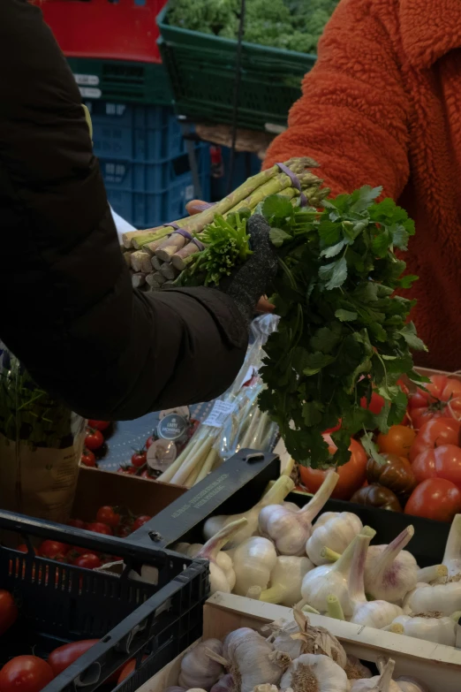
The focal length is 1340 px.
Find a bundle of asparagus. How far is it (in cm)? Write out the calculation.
Pixel: (182, 234)
Edges: (131, 268), (316, 165)
Size in pixels = sqrt((316 - 131)^2 + (268 - 165)^2) = 212 px
Actual size ≈ 24.1 cm
Distance = focal length * actual size / size in pixels = 1340 * 24.1 / 212 = 152.3 cm
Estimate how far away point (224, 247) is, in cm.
134.8
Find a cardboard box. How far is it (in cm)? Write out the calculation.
Pixel: (120, 493)
Edges: (76, 492), (183, 494)
Size in pixels = sqrt((183 - 76)^2 + (494 - 492)^2) = 107 px
Actual size ≈ 13.8 cm
Distance = focal length * actual size / size in pixels = 1340 * 13.8 / 107 = 172.8 cm
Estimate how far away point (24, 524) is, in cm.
142.4
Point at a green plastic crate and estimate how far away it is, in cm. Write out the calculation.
Pixel: (217, 77)
Edges: (162, 57), (298, 96)
Size in pixels = sqrt((298 - 162)^2 + (96 - 57)^2) = 141 px
Actual size ≈ 29.6 cm
Distance = focal length * actual size / size in pixels = 1340 * 29.6 / 141 = 281.3 cm
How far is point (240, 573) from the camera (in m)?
1.502
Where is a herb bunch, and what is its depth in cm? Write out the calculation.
Pixel: (338, 322)
Edges: (328, 465), (346, 194)
Size in pixels = sqrt((346 - 328)^2 + (465 - 194)^2) = 272 px
Actual size ≈ 27.4 cm
Distance = focal length * actual size / size in pixels = 1340 * 27.4 / 272 = 135.0 cm
